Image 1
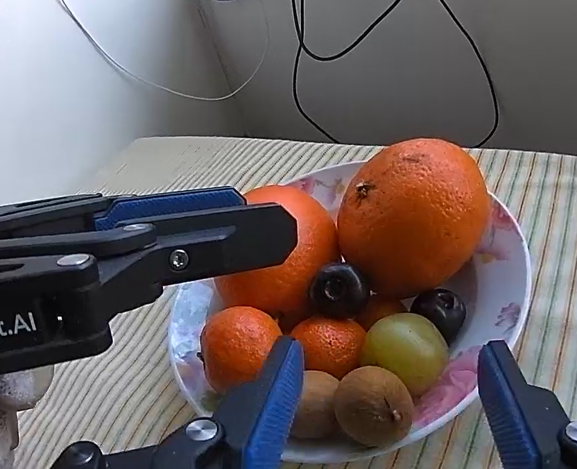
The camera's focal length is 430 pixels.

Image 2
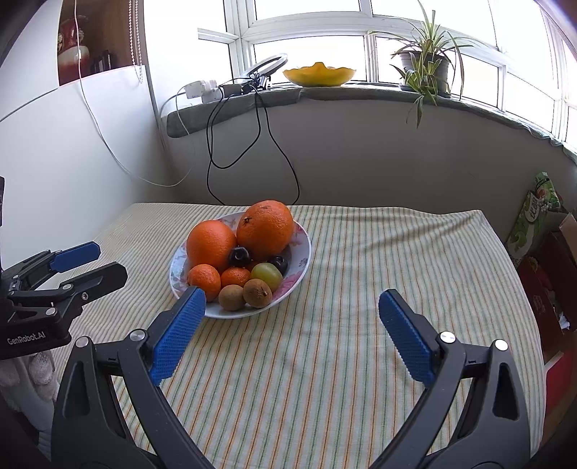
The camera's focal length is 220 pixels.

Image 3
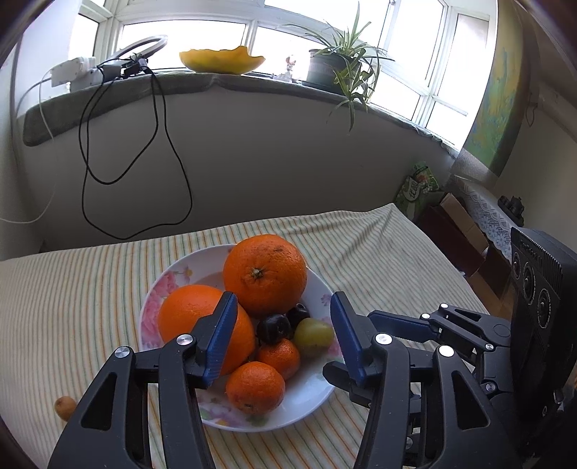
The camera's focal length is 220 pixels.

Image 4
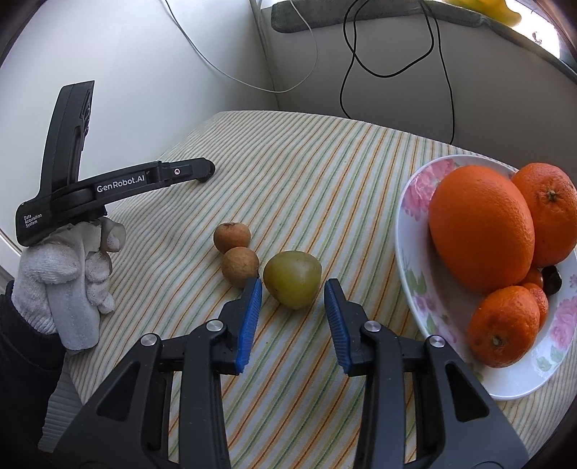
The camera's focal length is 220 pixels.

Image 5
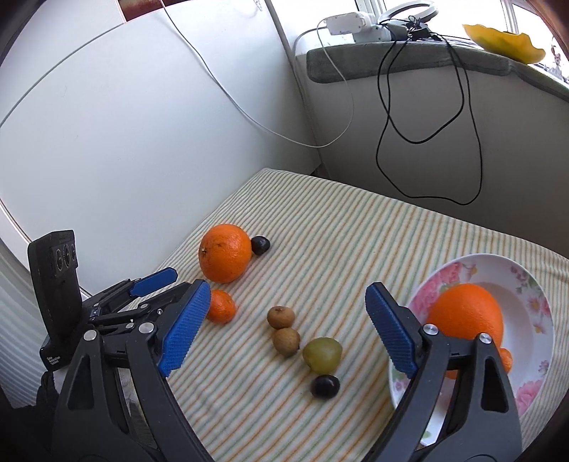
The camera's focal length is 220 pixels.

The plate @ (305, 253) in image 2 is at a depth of 9.8 inches.
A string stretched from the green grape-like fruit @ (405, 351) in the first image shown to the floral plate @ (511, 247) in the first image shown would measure 2.9 inches.
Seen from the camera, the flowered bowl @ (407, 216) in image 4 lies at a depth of 4.5 inches.
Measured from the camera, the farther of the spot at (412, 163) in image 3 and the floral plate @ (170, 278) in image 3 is the spot at (412, 163) in image 3.
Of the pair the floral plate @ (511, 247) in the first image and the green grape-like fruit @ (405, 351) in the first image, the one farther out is the floral plate.
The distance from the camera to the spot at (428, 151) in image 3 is 27.6 inches.
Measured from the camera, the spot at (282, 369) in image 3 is 5.6 inches away.
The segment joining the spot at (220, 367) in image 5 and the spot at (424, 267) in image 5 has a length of 9.2 inches.
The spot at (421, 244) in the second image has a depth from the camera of 10.7 inches.
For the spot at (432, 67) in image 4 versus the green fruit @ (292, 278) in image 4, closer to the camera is the green fruit @ (292, 278) in image 4.
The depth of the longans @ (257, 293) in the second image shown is 7.3 inches.
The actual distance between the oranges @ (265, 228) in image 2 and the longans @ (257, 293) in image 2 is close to 3.0 inches.
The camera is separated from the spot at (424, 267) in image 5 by 7.4 inches.
